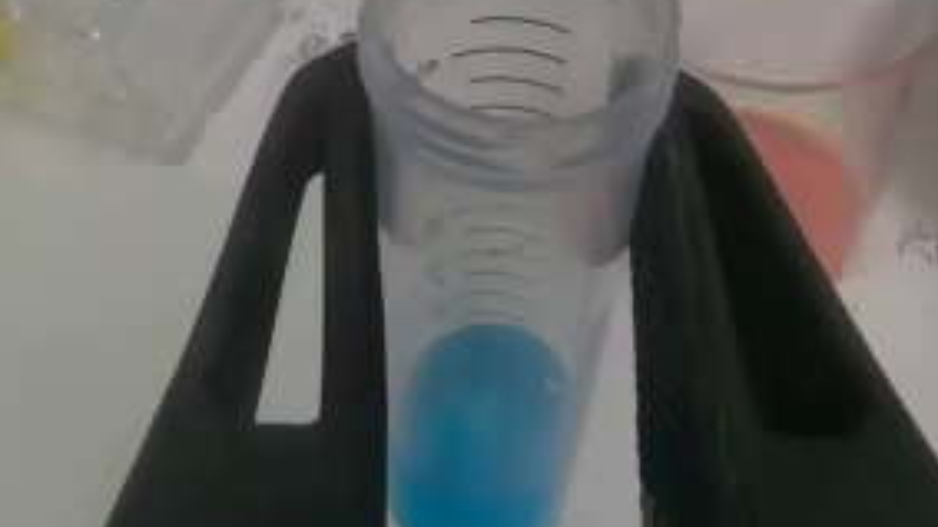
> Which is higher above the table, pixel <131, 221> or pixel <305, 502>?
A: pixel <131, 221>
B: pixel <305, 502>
B: pixel <305, 502>
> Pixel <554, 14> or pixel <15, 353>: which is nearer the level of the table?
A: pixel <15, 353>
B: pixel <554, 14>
A: pixel <15, 353>
